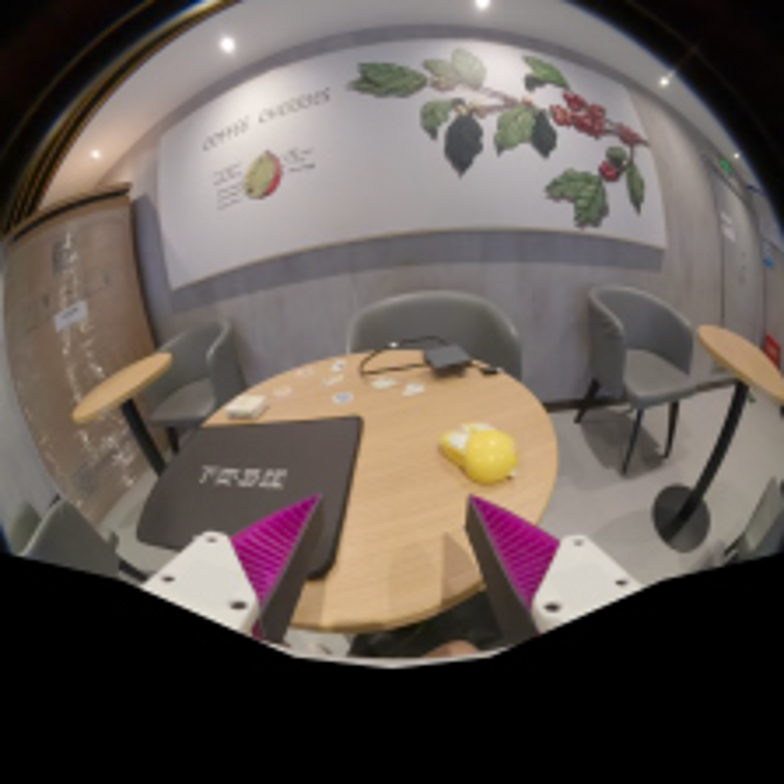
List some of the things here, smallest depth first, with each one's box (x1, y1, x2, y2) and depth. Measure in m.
small round wooden table: [252, 354, 556, 634], 0.233 m
yellow ball: [466, 430, 518, 483], 0.290 m
small white paper piece: [224, 396, 266, 420], 0.466 m
gray chair: [346, 290, 522, 378], 1.178 m
gray chair: [144, 322, 245, 452], 1.701 m

